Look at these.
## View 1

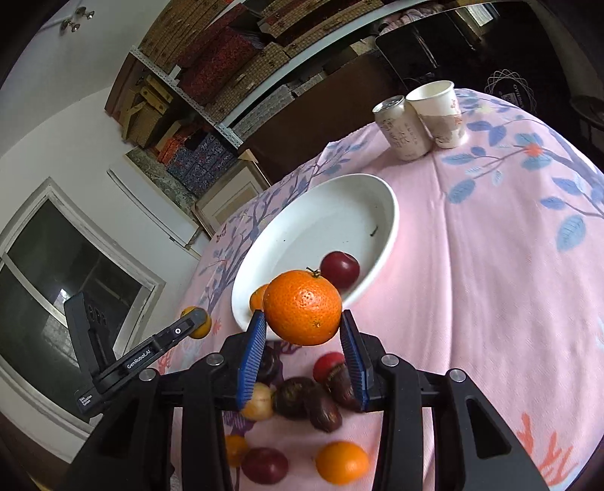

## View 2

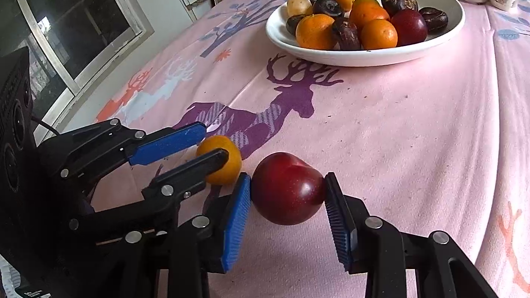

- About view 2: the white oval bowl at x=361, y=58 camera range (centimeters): 18
